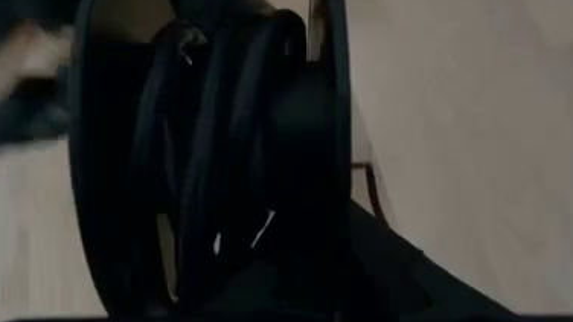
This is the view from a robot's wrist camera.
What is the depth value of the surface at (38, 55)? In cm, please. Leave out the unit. 42.4
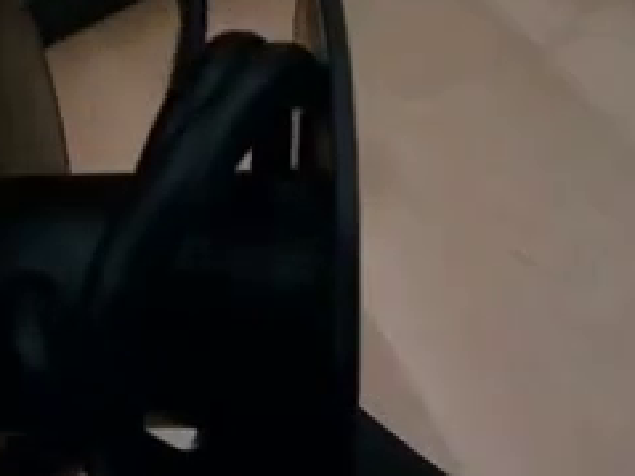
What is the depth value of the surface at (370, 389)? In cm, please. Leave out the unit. 32.2
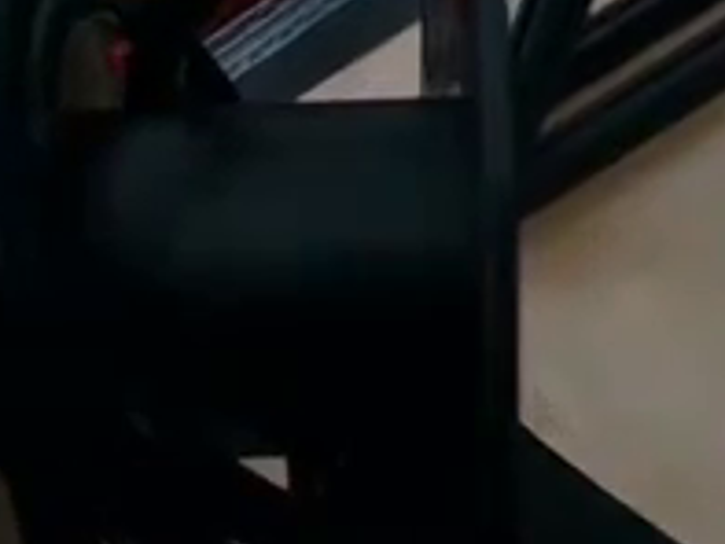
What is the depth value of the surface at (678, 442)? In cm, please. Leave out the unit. 41.0
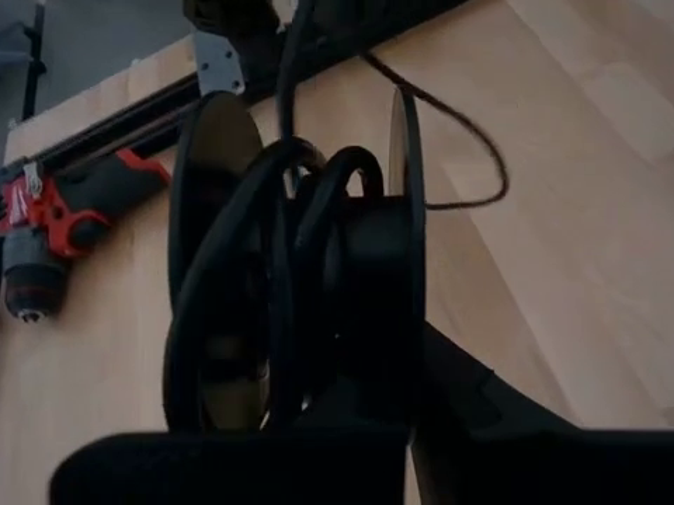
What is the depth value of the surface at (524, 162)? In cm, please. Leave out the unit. 35.3
